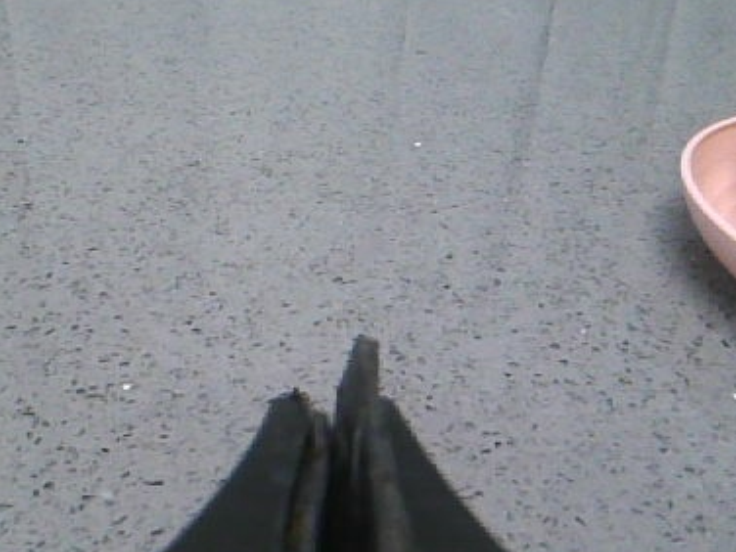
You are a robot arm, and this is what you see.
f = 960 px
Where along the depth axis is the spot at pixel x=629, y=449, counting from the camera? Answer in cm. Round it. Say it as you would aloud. twenty-three centimetres
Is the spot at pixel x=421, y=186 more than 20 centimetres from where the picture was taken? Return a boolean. true
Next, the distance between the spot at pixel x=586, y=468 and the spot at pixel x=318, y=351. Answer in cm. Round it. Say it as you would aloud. eight centimetres
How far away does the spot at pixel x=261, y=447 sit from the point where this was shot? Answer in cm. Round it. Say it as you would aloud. eleven centimetres
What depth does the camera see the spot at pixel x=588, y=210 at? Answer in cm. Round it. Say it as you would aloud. thirty-five centimetres
